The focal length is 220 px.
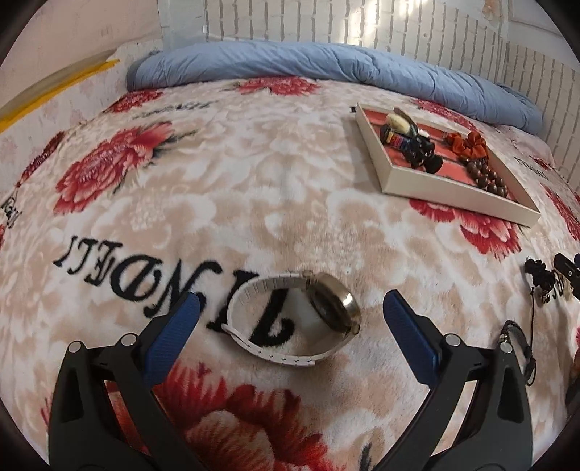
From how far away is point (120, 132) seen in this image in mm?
371

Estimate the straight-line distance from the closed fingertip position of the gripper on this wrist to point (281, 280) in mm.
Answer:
10

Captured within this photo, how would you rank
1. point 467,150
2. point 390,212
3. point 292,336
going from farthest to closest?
point 467,150, point 390,212, point 292,336

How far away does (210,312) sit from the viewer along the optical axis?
0.13m

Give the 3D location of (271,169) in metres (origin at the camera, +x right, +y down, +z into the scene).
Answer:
(-0.021, -0.069, 0.244)

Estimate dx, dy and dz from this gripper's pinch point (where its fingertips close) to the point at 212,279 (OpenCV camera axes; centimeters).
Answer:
(-5.5, 0.0, 1.9)

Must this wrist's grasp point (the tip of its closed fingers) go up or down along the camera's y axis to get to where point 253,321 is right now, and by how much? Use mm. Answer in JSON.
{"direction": "down", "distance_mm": 24}

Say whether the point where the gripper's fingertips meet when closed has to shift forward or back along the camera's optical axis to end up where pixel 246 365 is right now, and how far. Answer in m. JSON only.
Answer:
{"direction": "back", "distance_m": 0.018}

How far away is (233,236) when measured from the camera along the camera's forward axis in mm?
178

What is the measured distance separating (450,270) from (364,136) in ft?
0.75

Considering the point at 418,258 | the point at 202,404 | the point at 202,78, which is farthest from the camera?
the point at 202,78

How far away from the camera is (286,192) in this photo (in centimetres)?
21.7

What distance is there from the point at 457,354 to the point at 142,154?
0.40m

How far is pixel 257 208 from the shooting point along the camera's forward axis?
0.20m

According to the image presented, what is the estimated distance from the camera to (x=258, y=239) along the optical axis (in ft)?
0.58

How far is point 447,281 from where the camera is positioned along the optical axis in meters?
0.15

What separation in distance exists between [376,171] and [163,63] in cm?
92.7

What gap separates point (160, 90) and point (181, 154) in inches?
28.29

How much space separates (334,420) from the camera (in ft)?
0.30

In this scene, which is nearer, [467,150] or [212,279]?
[212,279]

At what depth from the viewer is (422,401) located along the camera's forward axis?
0.09m

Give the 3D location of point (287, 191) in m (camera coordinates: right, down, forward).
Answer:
(-0.002, -0.038, 0.218)

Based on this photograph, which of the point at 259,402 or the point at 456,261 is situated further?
the point at 456,261

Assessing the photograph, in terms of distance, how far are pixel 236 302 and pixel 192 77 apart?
0.87 metres

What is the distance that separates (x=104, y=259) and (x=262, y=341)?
0.16 meters

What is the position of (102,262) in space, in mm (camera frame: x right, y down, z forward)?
(-170, 29, 149)

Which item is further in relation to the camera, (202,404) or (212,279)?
(212,279)
